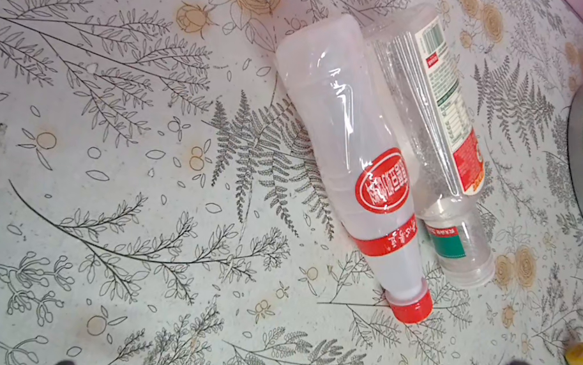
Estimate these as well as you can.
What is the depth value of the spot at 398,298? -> The depth is 31.4cm.
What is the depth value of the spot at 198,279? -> The depth is 25.4cm.
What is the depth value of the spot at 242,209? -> The depth is 27.2cm.
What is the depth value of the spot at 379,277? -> The depth is 30.8cm.
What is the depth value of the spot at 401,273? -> The depth is 29.8cm.
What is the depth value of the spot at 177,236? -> The depth is 24.8cm.
